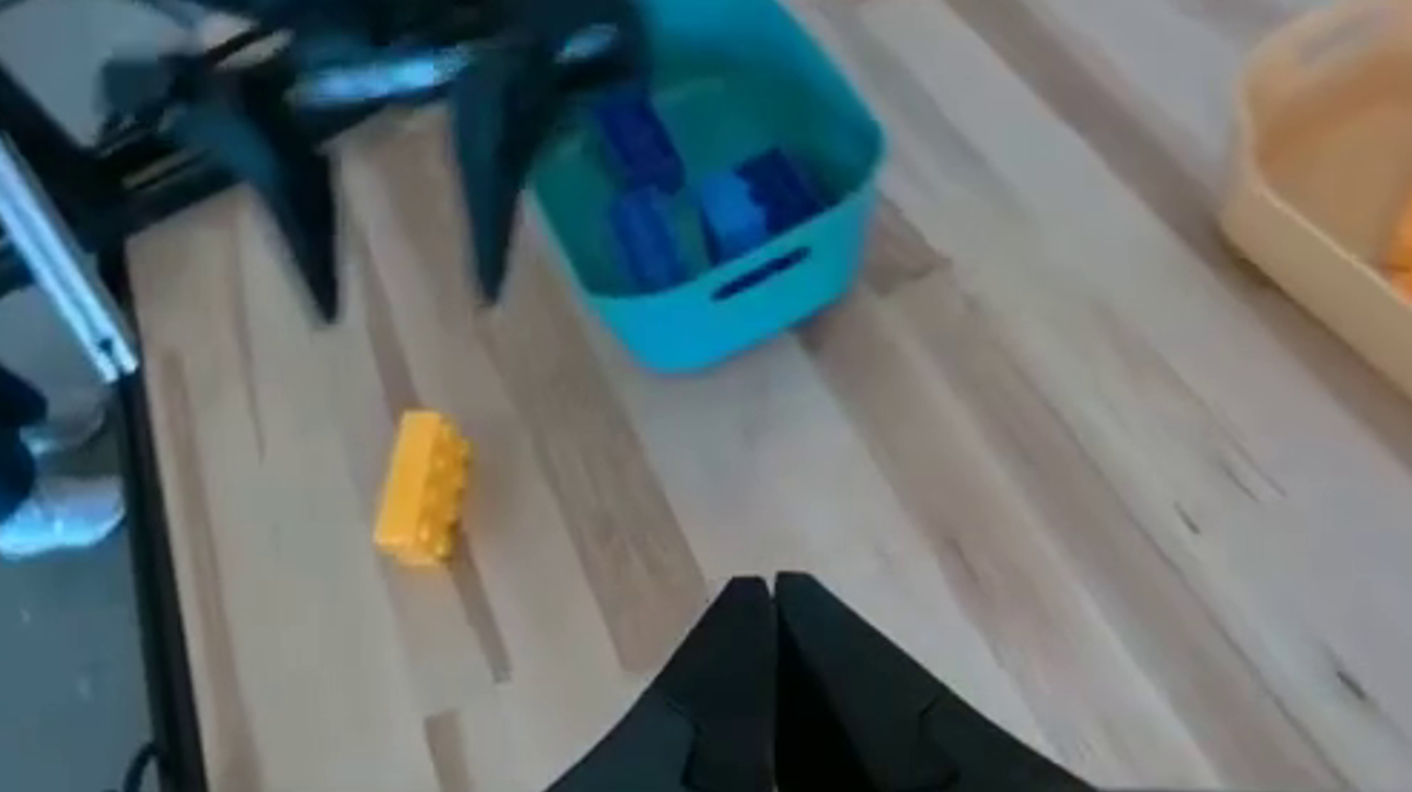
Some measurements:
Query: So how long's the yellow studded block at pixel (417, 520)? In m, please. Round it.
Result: 0.07 meters.
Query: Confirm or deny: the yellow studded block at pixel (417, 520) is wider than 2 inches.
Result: No.
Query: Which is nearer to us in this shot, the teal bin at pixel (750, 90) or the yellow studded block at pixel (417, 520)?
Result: The yellow studded block.
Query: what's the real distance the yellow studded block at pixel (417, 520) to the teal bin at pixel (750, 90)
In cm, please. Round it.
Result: 29 centimeters.
